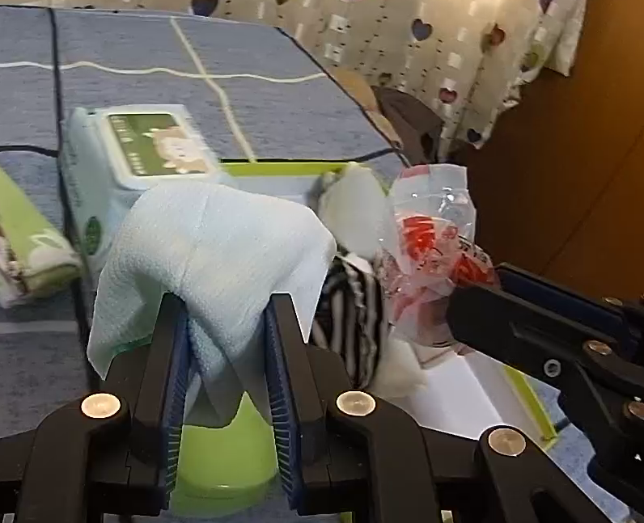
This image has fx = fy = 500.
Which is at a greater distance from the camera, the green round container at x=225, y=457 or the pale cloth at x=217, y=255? green round container
